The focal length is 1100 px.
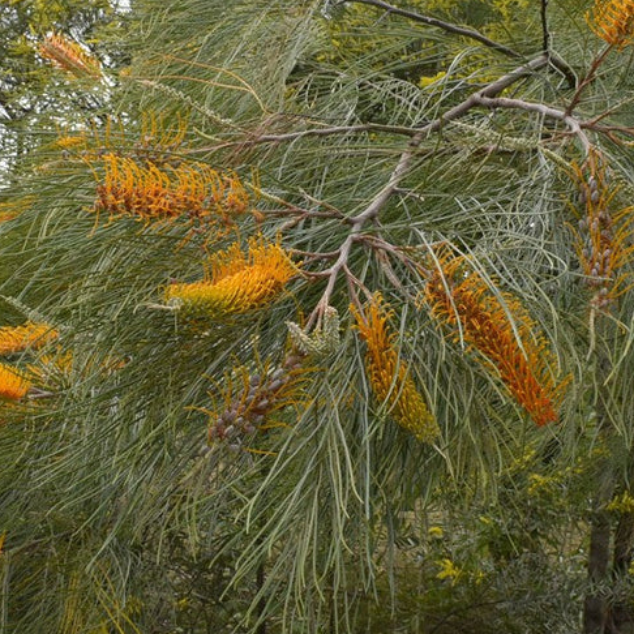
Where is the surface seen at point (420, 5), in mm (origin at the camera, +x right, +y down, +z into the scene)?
(194, -581, 2039)

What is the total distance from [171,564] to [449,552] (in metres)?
0.68

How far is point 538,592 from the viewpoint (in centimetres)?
237

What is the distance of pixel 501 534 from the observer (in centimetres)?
251

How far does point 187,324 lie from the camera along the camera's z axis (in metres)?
0.70

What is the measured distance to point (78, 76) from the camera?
107 centimetres

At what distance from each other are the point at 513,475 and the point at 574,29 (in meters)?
1.09

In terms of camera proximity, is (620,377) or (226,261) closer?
(226,261)

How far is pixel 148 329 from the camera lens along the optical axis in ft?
2.55

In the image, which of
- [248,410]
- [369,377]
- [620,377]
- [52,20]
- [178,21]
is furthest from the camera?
[52,20]

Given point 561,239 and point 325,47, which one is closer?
point 561,239

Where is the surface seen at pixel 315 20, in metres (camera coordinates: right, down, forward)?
(0.00, -0.33, 1.20)

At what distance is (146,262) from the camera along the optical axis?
78cm

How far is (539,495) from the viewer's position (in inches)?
94.8

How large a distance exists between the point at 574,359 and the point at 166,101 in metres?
0.52

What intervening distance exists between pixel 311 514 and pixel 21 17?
2370mm

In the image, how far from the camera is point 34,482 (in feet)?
3.53

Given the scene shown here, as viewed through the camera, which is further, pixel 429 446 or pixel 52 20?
pixel 52 20

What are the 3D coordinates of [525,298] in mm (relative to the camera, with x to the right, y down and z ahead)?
(136, -12, 722)

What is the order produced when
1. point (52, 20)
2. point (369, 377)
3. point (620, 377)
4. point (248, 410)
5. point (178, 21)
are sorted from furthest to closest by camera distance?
point (52, 20) > point (178, 21) > point (620, 377) > point (369, 377) > point (248, 410)

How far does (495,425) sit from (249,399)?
0.26 m

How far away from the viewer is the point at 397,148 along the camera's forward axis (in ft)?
3.25

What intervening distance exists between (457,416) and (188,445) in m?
0.21
